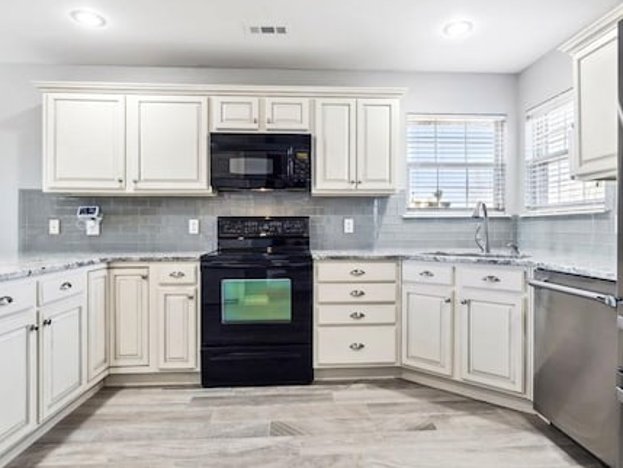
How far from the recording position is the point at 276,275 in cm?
311

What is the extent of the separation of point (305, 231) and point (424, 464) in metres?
2.05

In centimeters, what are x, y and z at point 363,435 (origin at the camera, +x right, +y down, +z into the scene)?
(28, 105, 231)

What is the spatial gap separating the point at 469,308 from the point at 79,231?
302 centimetres

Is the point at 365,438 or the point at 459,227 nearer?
the point at 365,438

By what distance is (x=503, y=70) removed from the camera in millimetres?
3714

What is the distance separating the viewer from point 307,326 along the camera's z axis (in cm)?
313

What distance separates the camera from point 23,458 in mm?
2129

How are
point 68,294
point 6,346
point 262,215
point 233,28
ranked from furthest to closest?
1. point 262,215
2. point 233,28
3. point 68,294
4. point 6,346

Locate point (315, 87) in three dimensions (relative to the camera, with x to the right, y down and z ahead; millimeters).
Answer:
(36, -1082, 3362)

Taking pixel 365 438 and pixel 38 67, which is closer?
pixel 365 438

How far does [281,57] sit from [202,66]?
26.4 inches

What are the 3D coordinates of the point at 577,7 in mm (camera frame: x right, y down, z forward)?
(1580, -1338, 2653)

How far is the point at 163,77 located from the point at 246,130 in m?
0.94

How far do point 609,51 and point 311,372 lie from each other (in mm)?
2521

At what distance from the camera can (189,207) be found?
3661 millimetres

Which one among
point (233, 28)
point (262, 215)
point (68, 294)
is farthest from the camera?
point (262, 215)

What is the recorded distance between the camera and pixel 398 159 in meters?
3.45

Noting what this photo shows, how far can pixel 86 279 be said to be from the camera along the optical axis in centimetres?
276

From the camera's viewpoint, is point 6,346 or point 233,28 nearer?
point 6,346

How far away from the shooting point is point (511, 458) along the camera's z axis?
205cm

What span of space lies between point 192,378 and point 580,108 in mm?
2937

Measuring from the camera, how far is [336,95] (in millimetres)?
3384
